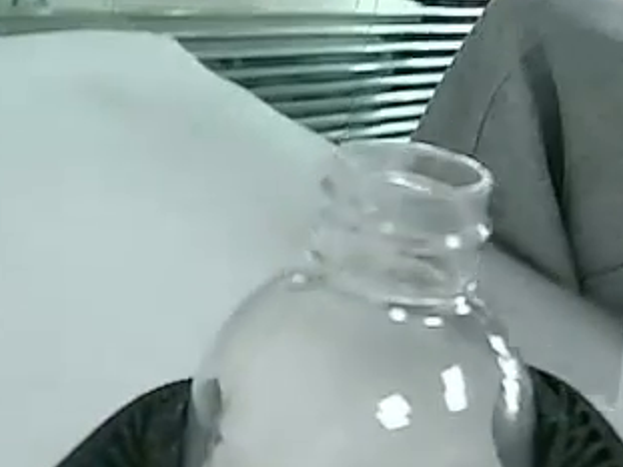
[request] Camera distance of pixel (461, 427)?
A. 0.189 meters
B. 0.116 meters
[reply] B.
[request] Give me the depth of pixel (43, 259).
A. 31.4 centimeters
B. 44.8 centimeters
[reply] B.
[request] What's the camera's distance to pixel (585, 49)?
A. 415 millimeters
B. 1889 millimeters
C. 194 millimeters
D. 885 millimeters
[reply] A.
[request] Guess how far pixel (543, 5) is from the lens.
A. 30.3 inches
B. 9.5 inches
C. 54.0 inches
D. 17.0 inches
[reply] D.
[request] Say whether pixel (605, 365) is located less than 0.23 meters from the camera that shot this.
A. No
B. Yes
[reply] A.
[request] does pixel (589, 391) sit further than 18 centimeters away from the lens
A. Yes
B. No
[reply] A.
